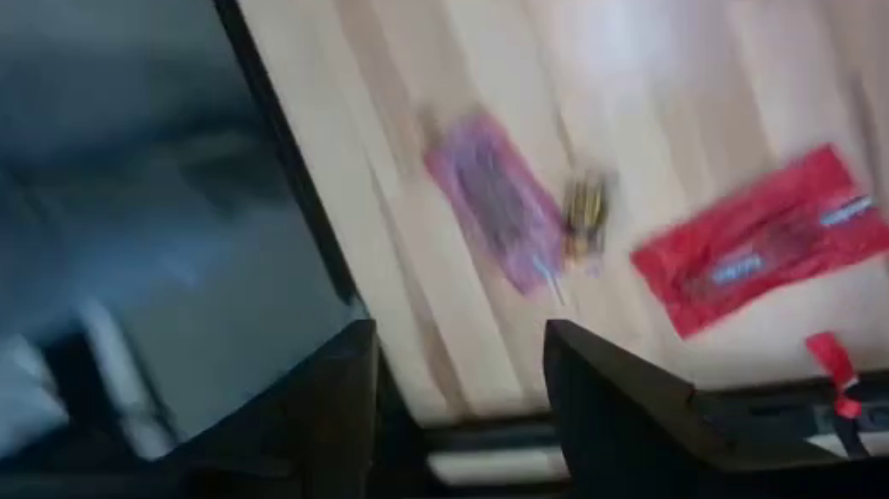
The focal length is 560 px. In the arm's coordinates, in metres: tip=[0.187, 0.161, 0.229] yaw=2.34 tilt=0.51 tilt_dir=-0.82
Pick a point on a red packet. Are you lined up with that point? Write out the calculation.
Red packet: pixel (794, 229)
Spot straight below the gripper: (652, 163)
Gap right in the image ≈ 0.071 m
Gap up in the image ≈ -0.027 m
Image right, in the arm's axes = (cos(yaw), sin(yaw)) = (cos(2.34), sin(2.34)) = (-0.696, 0.718)
Image up, in the arm's axes = (-sin(yaw), cos(yaw)) = (-0.718, -0.696)
Move = gap right × image right + gap up × image up = 0.071 × (-0.696, 0.718) + (-0.027) × (-0.718, -0.696) = (-0.030, 0.070) m
New position = tip + move = (0.187, 0.161) + (-0.030, 0.070) = (0.157, 0.231) m
Length of the move = √((-0.030)² + 0.070²) = 0.076 m
Lined up (within 0.02 m)? 0.076 ≥ 0.02, so no
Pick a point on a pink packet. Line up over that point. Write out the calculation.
Pink packet: pixel (505, 207)
Spot straight below the gripper: (652, 163)
Gap right in the image ≈ -0.080 m
Gap up in the image ≈ -0.034 m
Image right, in the arm's axes = (cos(yaw), sin(yaw)) = (cos(2.34), sin(2.34)) = (-0.696, 0.718)
Image up, in the arm's axes = (-sin(yaw), cos(yaw)) = (-0.718, -0.696)
Move = gap right × image right + gap up × image up = -0.080 × (-0.696, 0.718) + (-0.034) × (-0.718, -0.696) = (0.080, -0.034) m
New position = tip + move = (0.187, 0.161) + (0.080, -0.034) = (0.267, 0.127) m
Length of the move = √(0.080² + (-0.034)²) = 0.087 m
Lined up to begin with (within 0.02 m)? 0.087 ≥ 0.02, so no
